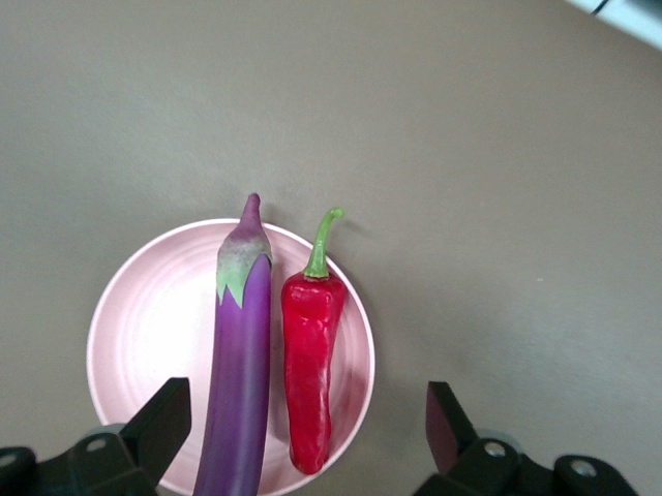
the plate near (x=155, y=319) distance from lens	29.5 centimeters.
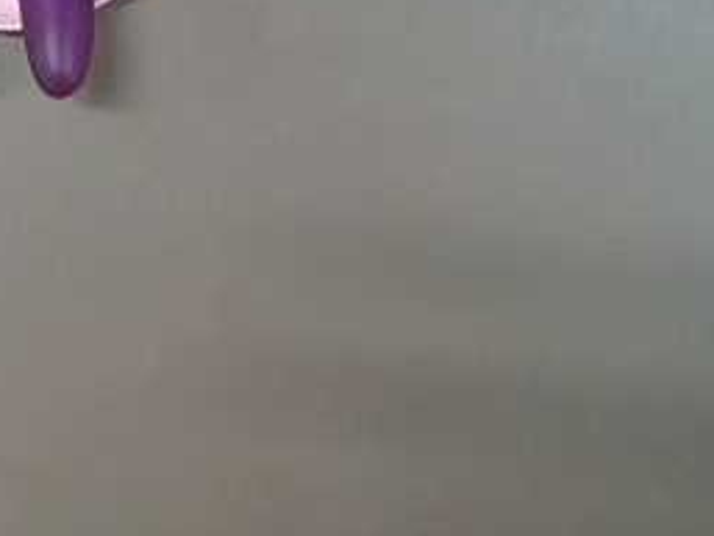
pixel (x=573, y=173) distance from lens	67.6 centimeters.
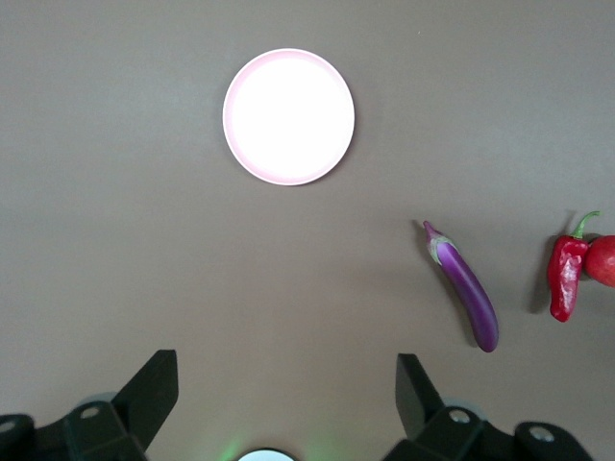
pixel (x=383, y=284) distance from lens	63.1 centimeters.
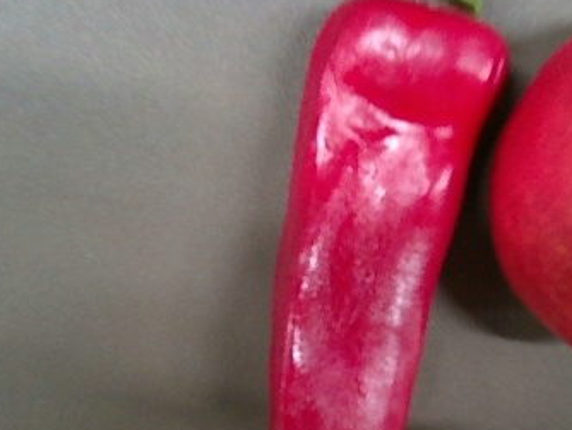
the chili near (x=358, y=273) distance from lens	13.1 centimeters.
